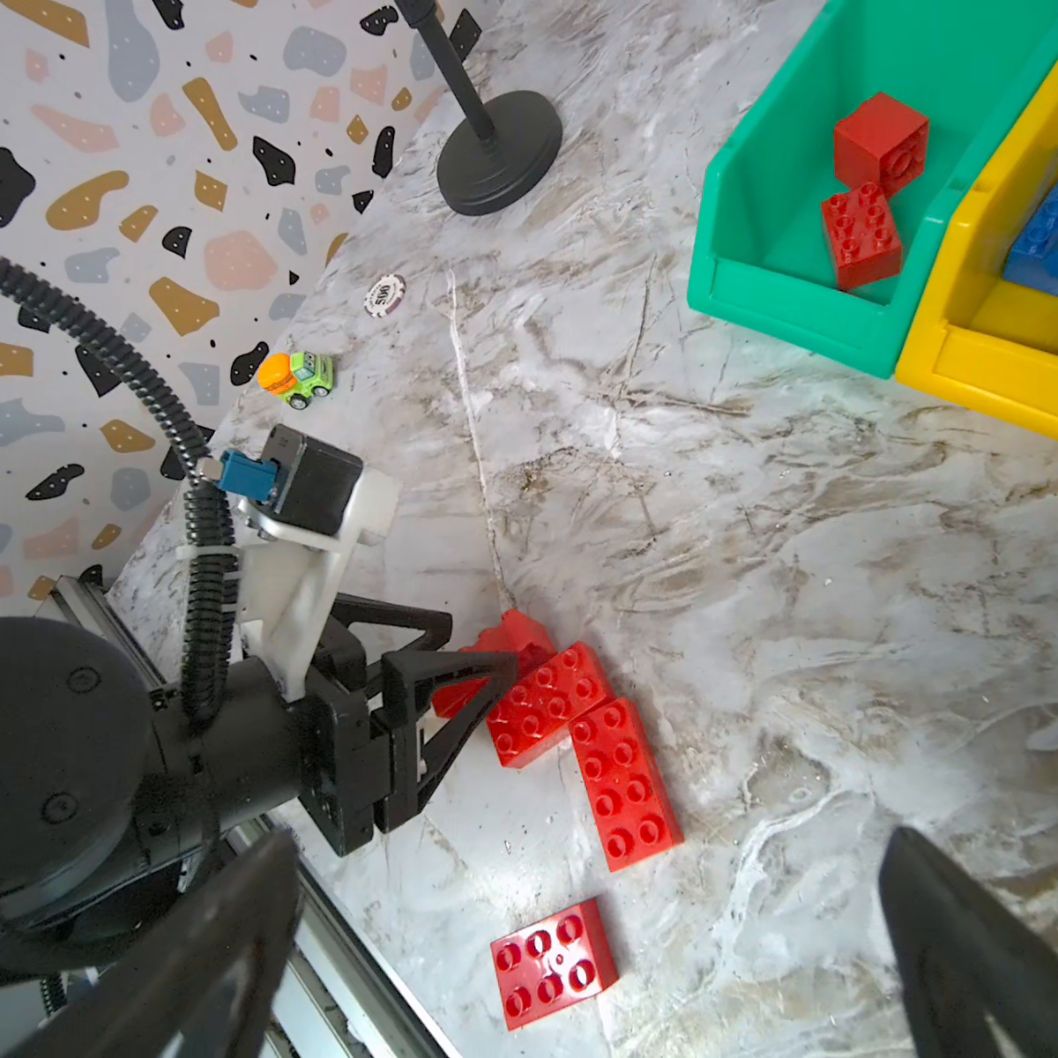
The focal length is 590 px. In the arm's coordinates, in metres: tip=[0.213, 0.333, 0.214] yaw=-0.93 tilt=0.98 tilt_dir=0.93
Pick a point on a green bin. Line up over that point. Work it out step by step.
Green bin: at (793, 315)
Where the gripper would land: (768, 850)
Gap right in the picture ≈ 0.046 m
Gap up in the picture ≈ 0.226 m
Picture right, in the arm's axes = (cos(yaw), sin(yaw)) = (cos(-0.93), sin(-0.93)) = (0.598, -0.802)
Picture up, in the arm's axes = (-sin(yaw), cos(yaw)) = (0.802, 0.598)
Move = gap right · picture right + gap up · picture up = 0.046 · (0.598, -0.802) + 0.226 · (0.802, 0.598) = (0.209, 0.098) m
New position = tip + move = (0.213, 0.333) + (0.209, 0.098) = (0.422, 0.431) m
Distance to move = √(0.209² + 0.098²) = 0.231 m
Lined up to begin with (within 0.02 m)? 0.231 ≥ 0.02, so no
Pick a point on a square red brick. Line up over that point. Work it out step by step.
Square red brick: at (550, 962)
Where the gripper would land: (768, 850)
Gap right in the picture ≈ -0.094 m
Gap up in the picture ≈ -0.042 m
Picture right, in the arm's axes = (cos(yaw), sin(yaw)) = (cos(-0.93), sin(-0.93)) = (0.598, -0.802)
Picture up, in the arm's axes = (-sin(yaw), cos(yaw)) = (0.802, 0.598)
Move = gap right · picture right + gap up · picture up = -0.094 · (0.598, -0.802) + (-0.042) · (0.802, 0.598) = (-0.090, 0.050) m
New position = tip + move = (0.213, 0.333) + (-0.090, 0.050) = (0.123, 0.383) m
Distance to move = √((-0.090)² + 0.050²) = 0.103 m
Lined up to begin with (within 0.02 m)? 0.103 ≥ 0.02, so no
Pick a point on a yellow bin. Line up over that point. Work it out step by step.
Yellow bin: at (1056, 402)
Where the gripper would land: (768, 850)
Gap right in the picture ≈ 0.137 m
Gap up in the picture ≈ 0.152 m
Picture right, in the arm's axes = (cos(yaw), sin(yaw)) = (cos(-0.93), sin(-0.93)) = (0.598, -0.802)
Picture up, in the arm's axes = (-sin(yaw), cos(yaw)) = (0.802, 0.598)
Move = gap right · picture right + gap up · picture up = 0.137 · (0.598, -0.802) + 0.152 · (0.802, 0.598) = (0.204, -0.019) m
New position = tip + move = (0.213, 0.333) + (0.204, -0.019) = (0.417, 0.314) m
Distance to move = √(0.204² + (-0.019)²) = 0.205 m
Lined up to begin with (within 0.02 m)? 0.205 ≥ 0.02, so no
